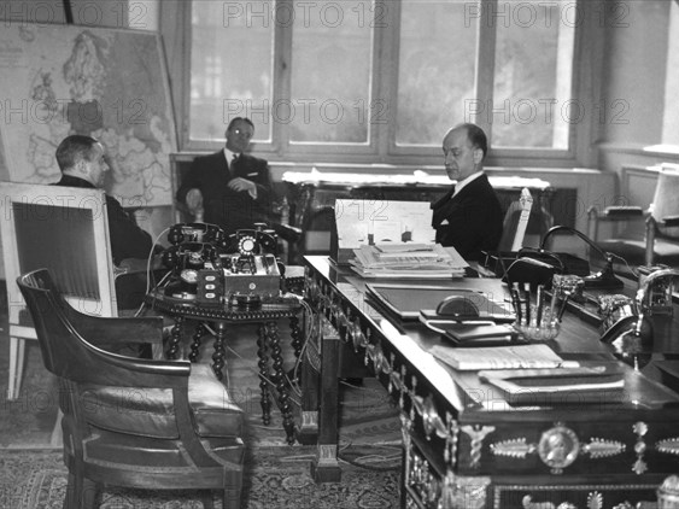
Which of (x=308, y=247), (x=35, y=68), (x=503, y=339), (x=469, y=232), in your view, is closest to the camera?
(x=503, y=339)

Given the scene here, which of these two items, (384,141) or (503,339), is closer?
(503,339)

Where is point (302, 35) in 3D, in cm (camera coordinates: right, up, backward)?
(-31, 184, -895)

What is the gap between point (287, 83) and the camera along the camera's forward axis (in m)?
8.92

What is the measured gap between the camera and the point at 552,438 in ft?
7.16

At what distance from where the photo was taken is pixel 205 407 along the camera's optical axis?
10.5 feet

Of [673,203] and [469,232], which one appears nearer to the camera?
[469,232]

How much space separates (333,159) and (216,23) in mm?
1488

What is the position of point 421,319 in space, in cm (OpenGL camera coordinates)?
(23, -18, -295)

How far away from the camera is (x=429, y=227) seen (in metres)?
4.19

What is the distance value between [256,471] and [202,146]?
4.95 metres

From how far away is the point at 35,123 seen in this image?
7074 mm

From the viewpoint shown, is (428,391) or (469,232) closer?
(428,391)

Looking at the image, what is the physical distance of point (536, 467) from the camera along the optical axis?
2.20 metres

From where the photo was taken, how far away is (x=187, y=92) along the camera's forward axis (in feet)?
28.7

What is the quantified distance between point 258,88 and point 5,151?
2.59 m

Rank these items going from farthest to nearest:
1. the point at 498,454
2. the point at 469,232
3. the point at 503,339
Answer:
the point at 469,232 → the point at 503,339 → the point at 498,454

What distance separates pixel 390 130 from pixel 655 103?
2.24m

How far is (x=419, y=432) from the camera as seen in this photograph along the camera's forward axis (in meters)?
2.51

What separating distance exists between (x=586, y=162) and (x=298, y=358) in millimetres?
5359

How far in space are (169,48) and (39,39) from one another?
5.35 feet

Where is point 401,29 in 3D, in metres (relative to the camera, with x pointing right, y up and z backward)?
(0.52, 1.92, -9.08)

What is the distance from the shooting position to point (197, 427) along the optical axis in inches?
123
